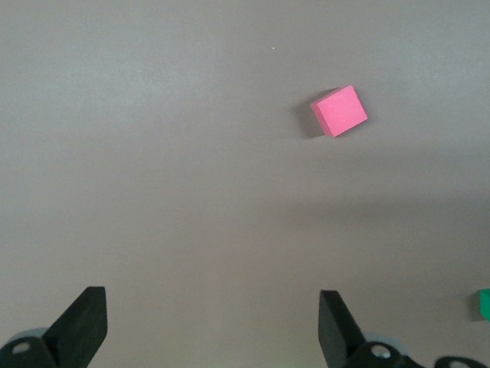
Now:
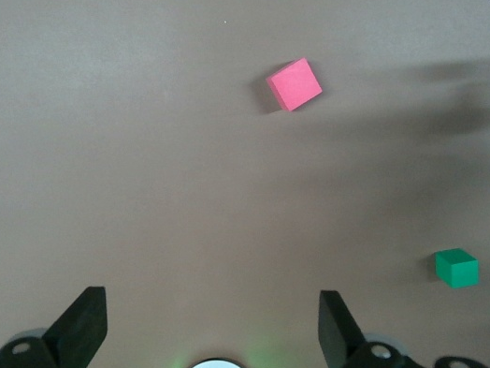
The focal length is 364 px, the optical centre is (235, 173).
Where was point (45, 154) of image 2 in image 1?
[92, 167]
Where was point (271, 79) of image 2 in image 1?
[317, 104]
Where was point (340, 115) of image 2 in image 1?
[384, 143]
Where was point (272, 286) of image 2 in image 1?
[306, 313]
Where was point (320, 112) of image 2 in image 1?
[363, 139]
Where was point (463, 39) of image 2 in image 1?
out of view
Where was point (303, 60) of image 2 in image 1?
[349, 87]
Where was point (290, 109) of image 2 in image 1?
[334, 134]
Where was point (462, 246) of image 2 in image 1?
out of view
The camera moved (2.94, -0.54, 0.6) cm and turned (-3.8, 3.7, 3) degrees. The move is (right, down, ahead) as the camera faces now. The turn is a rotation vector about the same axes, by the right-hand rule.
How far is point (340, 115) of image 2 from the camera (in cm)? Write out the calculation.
Match in image 1: (384, 143)
Lens distortion: small
Without the rotation = (384, 143) rotated by (3.8, -3.7, -3) degrees = (356, 112)
Shift in x = 356 − 340 = 16 px
Pixels from centre = 356 − 235 = 121 px
Depth = (focal length × move right − pixels from centre × move ahead) ÷ shift = (364 × 2.94 − 121 × 0.6) ÷ 16 = (1070.16 − 72.6) ÷ 16 = 997.56 ÷ 16 = 62.3 cm
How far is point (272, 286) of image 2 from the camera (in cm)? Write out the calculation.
Match in image 1: (306, 313)
Lens distortion: small
Without the rotation = (306, 313) rotated by (3.8, -3.7, -3) degrees = (287, 281)
Shift in x = 287 − 272 = 15 px
Pixels from centre = 287 − 235 = 52 px
Depth = (focal length × move right − pixels from centre × move ahead) ÷ shift = (364 × 2.94 − 52 × 0.6) ÷ 15 = (1070.16 − 31.2) ÷ 15 = 1038.96 ÷ 15 = 69.3 cm
